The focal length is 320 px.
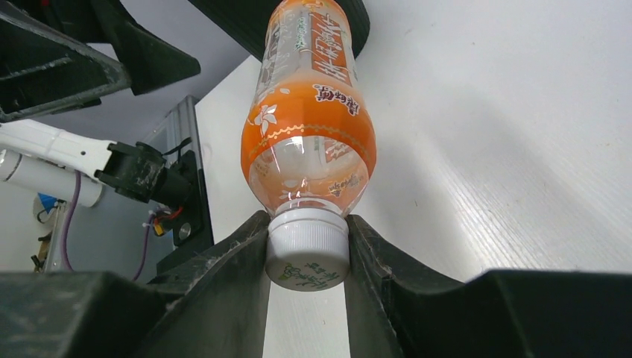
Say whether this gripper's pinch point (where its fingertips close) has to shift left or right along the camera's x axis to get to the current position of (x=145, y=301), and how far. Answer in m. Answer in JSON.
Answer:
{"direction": "left", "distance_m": 0.019}

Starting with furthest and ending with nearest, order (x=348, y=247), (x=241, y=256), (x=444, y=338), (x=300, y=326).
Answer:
(x=300, y=326) > (x=348, y=247) > (x=241, y=256) > (x=444, y=338)

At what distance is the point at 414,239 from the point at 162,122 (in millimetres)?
711

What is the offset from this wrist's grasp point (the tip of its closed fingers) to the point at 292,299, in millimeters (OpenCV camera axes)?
(-24, 133, 251)

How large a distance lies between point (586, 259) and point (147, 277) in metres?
0.631

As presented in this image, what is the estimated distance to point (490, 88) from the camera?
36.9 centimetres

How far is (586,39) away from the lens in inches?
13.08

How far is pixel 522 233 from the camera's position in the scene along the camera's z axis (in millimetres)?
293

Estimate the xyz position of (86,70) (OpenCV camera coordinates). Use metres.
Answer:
(-0.142, -0.067, 0.199)

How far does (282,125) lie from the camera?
5.15 inches

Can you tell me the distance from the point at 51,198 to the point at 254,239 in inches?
118.45

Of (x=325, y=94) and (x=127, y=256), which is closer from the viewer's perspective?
(x=325, y=94)

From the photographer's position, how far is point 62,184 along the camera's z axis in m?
0.764

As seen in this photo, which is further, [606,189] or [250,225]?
[606,189]

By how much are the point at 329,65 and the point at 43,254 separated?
114.80 inches

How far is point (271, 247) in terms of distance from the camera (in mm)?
111

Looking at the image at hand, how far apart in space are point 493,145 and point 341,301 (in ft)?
0.781

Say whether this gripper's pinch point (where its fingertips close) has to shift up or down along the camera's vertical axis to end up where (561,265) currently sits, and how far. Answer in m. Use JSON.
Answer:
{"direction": "down", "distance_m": 0.056}

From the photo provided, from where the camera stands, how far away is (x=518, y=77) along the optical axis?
1.167ft

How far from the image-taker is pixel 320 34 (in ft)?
0.608

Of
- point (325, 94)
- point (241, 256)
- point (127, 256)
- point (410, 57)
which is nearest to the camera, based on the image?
point (241, 256)

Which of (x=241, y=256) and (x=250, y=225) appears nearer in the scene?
(x=241, y=256)

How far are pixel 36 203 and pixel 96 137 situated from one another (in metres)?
2.391

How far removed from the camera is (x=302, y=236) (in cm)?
10.8

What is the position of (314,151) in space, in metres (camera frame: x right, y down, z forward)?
(0.000, -0.010, 0.127)

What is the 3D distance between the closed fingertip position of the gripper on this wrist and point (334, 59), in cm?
8.3

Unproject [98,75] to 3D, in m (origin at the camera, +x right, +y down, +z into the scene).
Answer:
(-0.135, -0.064, 0.199)
